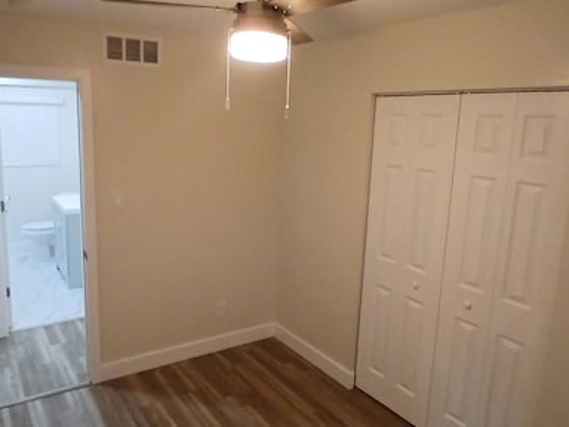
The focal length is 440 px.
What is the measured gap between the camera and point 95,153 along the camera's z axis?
2.78 meters

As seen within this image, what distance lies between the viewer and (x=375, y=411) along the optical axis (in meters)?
3.04

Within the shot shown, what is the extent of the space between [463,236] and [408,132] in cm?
69

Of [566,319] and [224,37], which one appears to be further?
[224,37]

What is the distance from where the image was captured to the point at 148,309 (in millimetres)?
3238

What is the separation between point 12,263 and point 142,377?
128 inches

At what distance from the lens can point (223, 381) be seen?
3.23 meters

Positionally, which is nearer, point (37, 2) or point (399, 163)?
point (37, 2)

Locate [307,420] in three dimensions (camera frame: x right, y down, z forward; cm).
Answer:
(13, 132, 290)

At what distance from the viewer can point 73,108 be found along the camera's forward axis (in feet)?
18.1

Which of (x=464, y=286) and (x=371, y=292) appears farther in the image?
(x=371, y=292)

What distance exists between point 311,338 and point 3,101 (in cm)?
464

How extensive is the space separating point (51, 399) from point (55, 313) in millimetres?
1452

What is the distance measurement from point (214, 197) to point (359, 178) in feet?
3.68

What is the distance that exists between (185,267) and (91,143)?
3.88 feet

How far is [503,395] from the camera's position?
8.04 feet

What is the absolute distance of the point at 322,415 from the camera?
9.69ft

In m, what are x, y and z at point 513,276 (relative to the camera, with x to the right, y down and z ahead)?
(1.15, 0.31, 2.35)

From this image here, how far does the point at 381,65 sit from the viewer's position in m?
2.77

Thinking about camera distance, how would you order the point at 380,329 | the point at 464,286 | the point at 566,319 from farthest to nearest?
the point at 380,329, the point at 464,286, the point at 566,319

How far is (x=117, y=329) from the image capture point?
123 inches

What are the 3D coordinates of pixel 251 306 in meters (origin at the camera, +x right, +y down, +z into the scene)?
(-0.30, 0.79, 3.79)

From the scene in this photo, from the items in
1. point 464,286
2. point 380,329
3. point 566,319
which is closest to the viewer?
point 566,319
